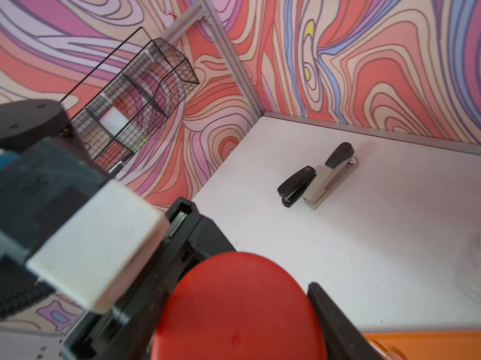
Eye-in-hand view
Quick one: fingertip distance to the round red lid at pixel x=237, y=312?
20 mm
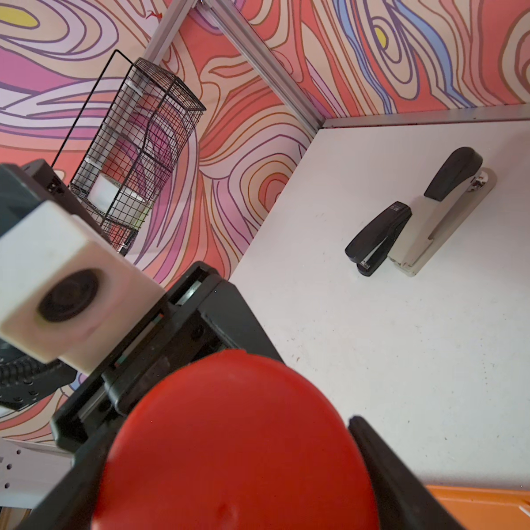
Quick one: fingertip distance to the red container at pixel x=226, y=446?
22 mm
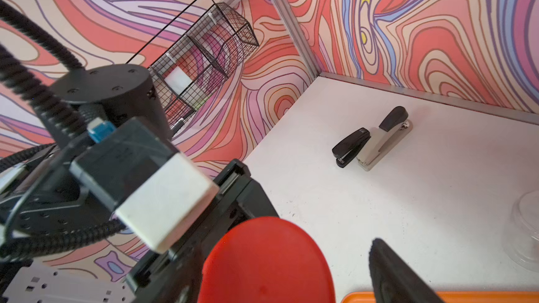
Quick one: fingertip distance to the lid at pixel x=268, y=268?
12 mm
